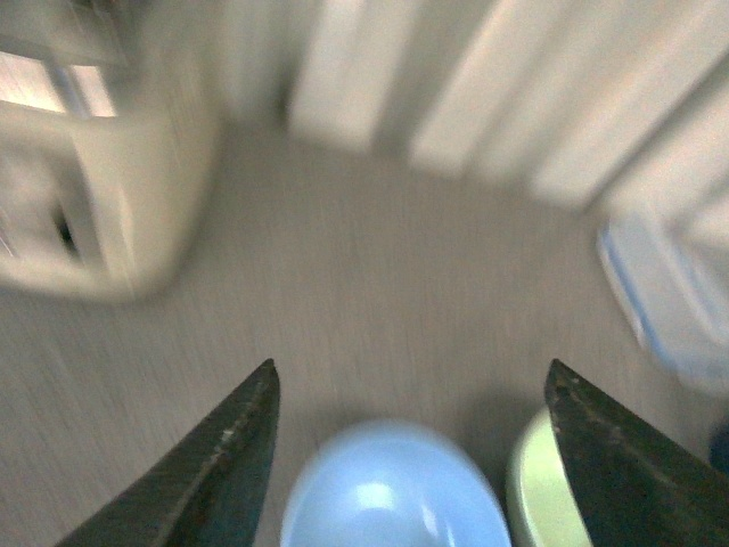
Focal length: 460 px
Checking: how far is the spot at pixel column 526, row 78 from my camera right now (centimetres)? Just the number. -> 47
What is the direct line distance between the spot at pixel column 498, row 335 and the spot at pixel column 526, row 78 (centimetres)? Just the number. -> 27
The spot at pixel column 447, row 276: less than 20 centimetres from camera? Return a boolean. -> False
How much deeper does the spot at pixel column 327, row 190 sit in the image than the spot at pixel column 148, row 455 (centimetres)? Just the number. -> 18
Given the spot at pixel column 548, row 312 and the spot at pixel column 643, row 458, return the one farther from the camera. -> spot at pixel column 548, row 312
